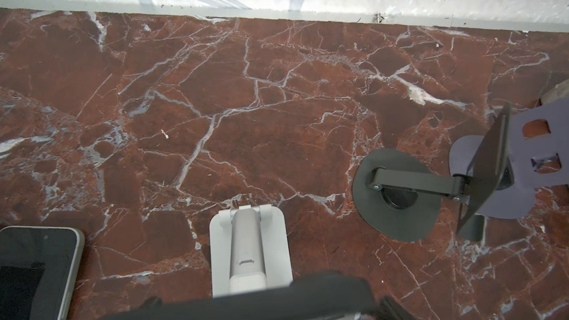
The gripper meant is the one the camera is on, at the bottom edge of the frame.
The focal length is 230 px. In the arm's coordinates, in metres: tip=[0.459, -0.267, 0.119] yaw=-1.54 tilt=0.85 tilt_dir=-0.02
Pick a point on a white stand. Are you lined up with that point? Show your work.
White stand: pixel (249, 252)
Going straight down, the gripper lands at: (270, 309)
Offset right in the picture ≈ -0.010 m
Offset up in the picture ≈ 0.024 m
Picture right, in the arm's axes = (cos(yaw), sin(yaw)) = (cos(-1.54), sin(-1.54)) = (0.031, -1.000)
Picture up, in the arm's axes = (-sin(yaw), cos(yaw)) = (1.000, 0.031)
Move = offset right · picture right + offset up · picture up = -0.010 · (0.031, -1.000) + 0.024 · (1.000, 0.031) = (0.024, 0.011) m
Target = tip + move = (0.459, -0.267) + (0.024, 0.011) = (0.483, -0.256) m
Distance to move = √(0.024² + 0.011²) = 0.026 m
Lined up (within 0.02 m)? 0.026 ≥ 0.02, so no
